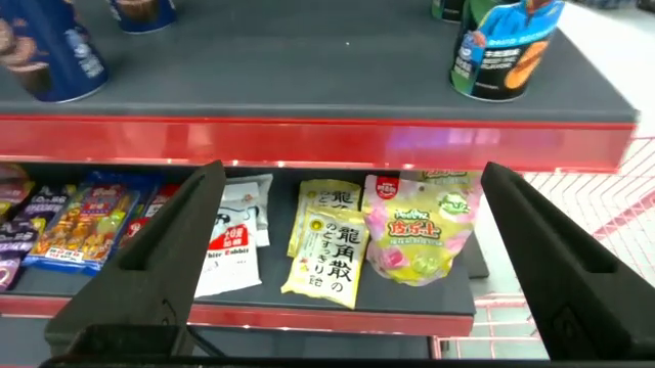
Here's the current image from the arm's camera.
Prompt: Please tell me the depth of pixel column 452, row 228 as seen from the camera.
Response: 510 millimetres.

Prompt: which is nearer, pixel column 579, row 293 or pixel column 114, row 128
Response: Pixel column 579, row 293.

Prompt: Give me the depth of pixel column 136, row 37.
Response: 382 millimetres.

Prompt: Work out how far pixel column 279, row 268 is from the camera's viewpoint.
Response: 638 millimetres.

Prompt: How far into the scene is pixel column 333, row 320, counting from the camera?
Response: 596 millimetres.

